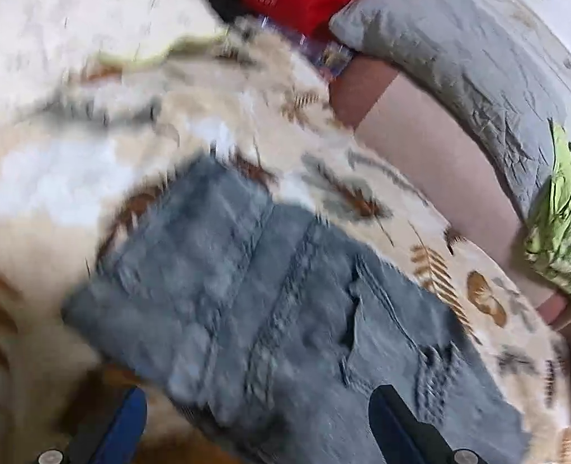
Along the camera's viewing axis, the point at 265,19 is six hundred forty-two millimetres out.
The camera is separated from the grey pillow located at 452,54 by five hundred sixty-seven millimetres.
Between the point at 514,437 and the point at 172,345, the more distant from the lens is the point at 514,437.
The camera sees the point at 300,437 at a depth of one hundred thirty-six millimetres.
